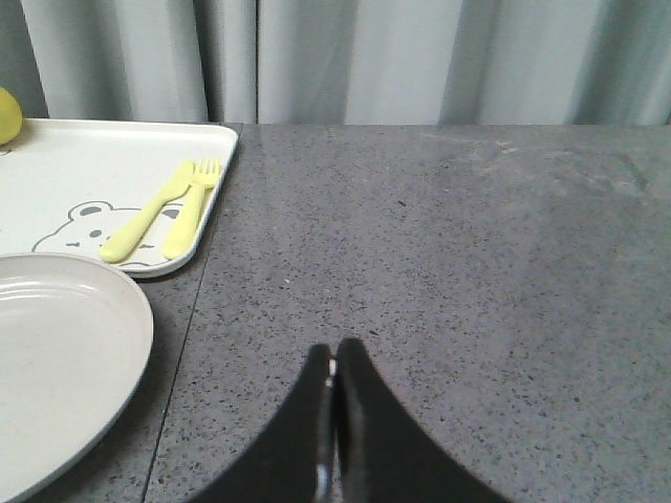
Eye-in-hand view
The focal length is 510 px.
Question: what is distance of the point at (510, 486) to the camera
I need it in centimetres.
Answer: Somewhere near 26.2 cm.

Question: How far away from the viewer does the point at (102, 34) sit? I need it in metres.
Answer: 0.607 m, roughly.

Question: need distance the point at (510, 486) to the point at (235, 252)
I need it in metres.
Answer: I get 0.256 m.

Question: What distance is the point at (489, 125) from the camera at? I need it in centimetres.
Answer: Close to 66.1 cm.

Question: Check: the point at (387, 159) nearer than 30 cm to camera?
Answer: no

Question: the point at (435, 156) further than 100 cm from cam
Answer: no

